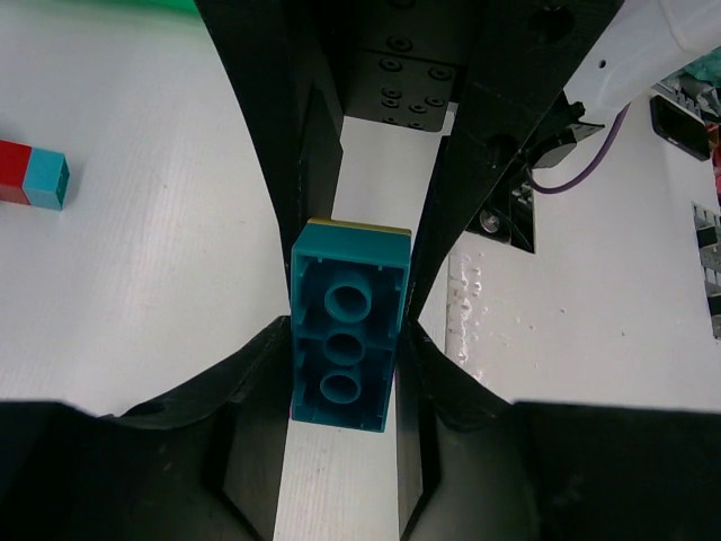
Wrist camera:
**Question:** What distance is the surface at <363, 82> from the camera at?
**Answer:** About 14.1 cm.

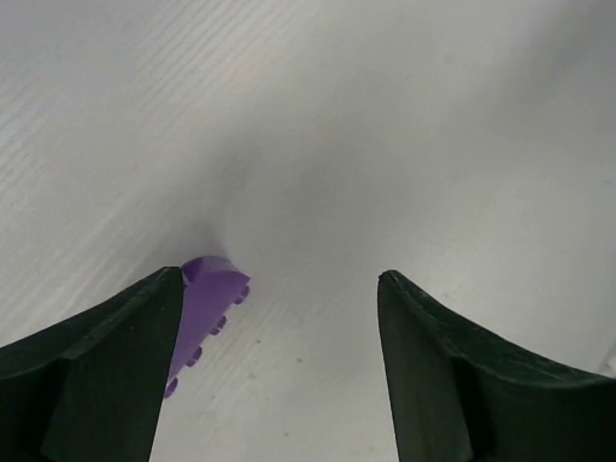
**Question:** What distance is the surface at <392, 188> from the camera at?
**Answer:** About 24.6 cm.

